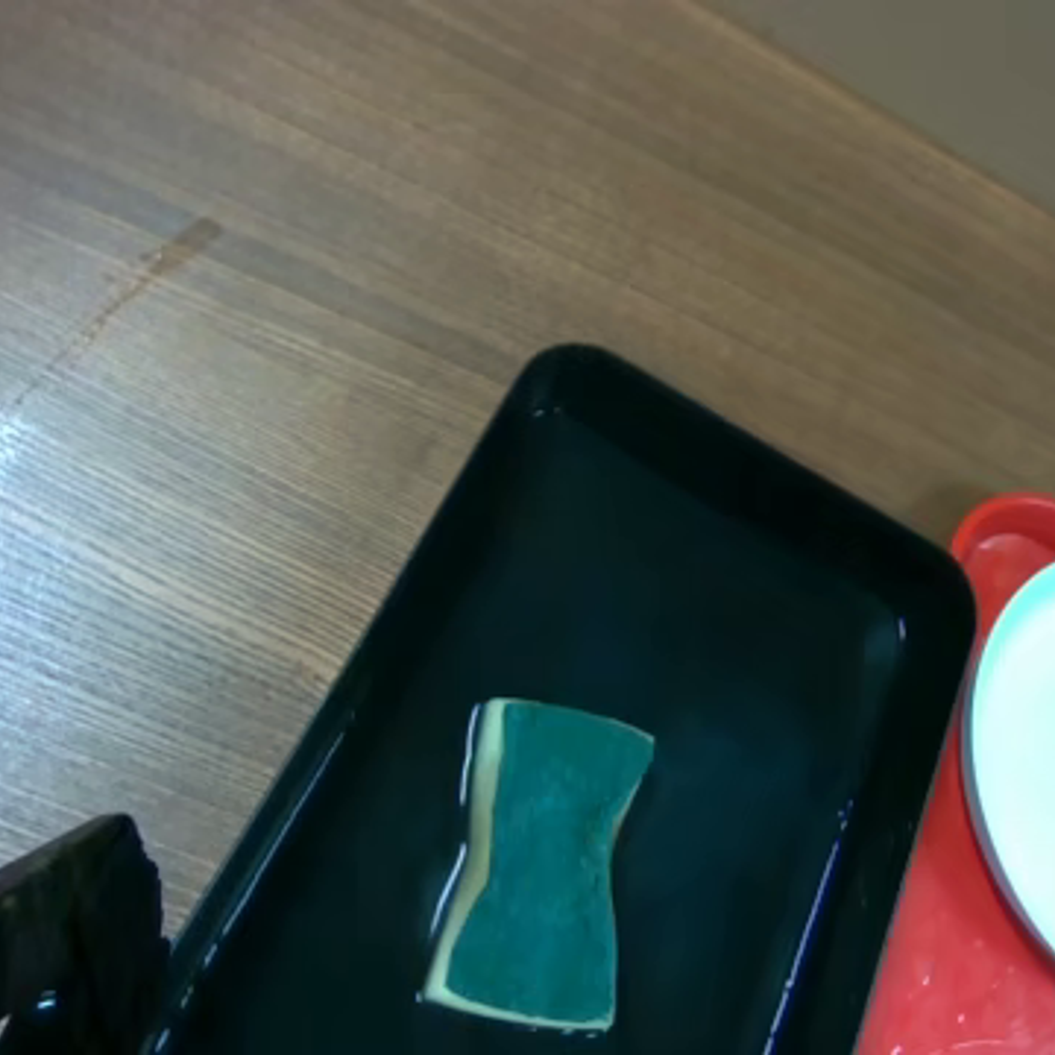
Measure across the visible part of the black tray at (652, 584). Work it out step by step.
Actual size ≈ 19.2 cm
Opposite edges: (340, 675), (869, 989)
Apparent size = √((869 - 340)² + (989 - 675)²) = 615 px
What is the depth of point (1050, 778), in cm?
37.4
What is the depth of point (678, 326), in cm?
39.9
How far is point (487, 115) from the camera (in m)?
0.408
